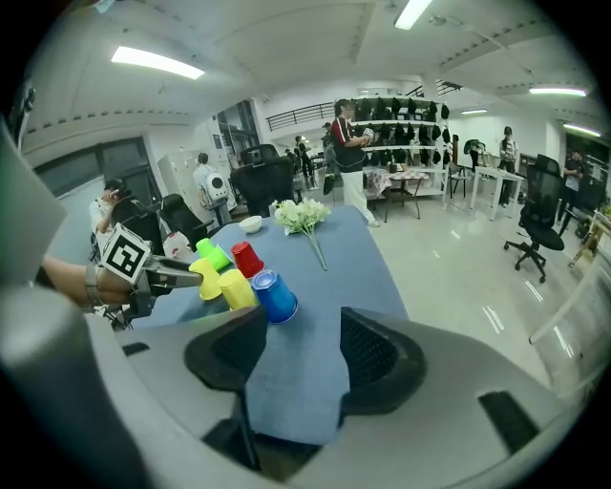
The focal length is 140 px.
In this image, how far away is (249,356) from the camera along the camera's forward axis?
6.8 cm

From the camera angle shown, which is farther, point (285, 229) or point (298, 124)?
point (298, 124)

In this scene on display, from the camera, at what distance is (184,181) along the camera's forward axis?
7.073ft

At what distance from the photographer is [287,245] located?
0.45 metres

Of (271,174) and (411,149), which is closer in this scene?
(271,174)

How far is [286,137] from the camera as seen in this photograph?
16.943ft

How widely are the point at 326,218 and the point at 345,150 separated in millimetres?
1184

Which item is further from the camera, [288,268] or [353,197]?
[353,197]

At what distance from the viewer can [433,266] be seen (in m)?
1.08

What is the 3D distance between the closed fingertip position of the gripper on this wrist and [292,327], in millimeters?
152

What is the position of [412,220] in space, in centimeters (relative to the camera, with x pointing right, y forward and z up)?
(160.0, 182.0, 27.7)

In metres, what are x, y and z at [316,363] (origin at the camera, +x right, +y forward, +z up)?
(0.017, 0.165, -0.175)

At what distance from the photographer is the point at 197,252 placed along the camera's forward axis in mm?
547

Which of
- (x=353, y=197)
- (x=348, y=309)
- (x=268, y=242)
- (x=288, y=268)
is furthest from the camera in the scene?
(x=353, y=197)

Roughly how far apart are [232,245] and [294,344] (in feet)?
1.48

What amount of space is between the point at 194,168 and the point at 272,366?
3.50 meters

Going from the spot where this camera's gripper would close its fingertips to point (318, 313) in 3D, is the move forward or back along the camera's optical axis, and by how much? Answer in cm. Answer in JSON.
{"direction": "forward", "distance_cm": 12.9}

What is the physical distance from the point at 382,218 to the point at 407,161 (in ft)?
3.98

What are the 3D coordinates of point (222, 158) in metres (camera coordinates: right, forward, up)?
(-2.385, 3.562, 2.370)

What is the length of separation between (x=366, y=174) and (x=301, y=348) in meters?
2.56

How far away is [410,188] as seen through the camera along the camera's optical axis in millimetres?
1967

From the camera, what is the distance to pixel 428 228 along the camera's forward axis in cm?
157.6

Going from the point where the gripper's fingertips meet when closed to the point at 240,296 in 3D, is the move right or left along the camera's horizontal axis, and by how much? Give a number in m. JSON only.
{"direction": "left", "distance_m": 0.110}

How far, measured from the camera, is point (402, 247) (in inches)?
55.36

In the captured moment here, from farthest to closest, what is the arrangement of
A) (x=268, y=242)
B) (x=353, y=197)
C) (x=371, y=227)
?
(x=371, y=227), (x=353, y=197), (x=268, y=242)

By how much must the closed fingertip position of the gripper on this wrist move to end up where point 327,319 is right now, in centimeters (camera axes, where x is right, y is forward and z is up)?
(4.7, 11.6, -8.3)

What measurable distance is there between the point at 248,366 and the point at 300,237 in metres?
0.43
